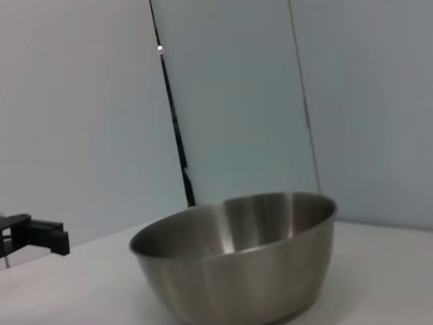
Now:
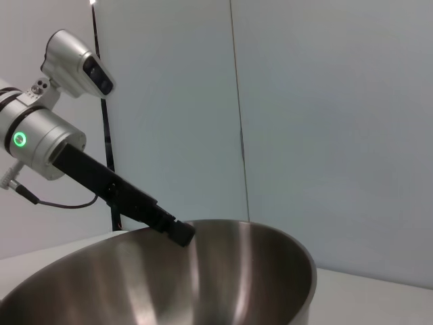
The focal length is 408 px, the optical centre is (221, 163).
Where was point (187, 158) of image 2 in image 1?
[252, 133]
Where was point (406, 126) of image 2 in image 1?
out of view
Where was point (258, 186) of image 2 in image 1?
[326, 154]
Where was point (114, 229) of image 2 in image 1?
[189, 205]
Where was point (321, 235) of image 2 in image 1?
[395, 197]
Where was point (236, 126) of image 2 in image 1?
[299, 98]
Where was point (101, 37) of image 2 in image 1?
[160, 26]
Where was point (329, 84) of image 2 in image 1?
[393, 45]
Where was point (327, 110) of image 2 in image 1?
[393, 71]
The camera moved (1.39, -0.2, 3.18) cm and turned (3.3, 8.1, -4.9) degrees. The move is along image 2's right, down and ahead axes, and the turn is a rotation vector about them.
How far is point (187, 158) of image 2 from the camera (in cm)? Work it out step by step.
In image 1: (252, 133)
Lens distortion: small
Without the rotation = (252, 133) rotated by (-3.3, -8.1, 4.9) degrees = (196, 157)
Disparity in x = 196 - 187 = 9 px, too small to triangulate
Depth ~ 76.3 cm
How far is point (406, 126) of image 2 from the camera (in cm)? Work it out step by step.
In image 1: out of view, so can't triangulate
Depth ~ 48.6 cm
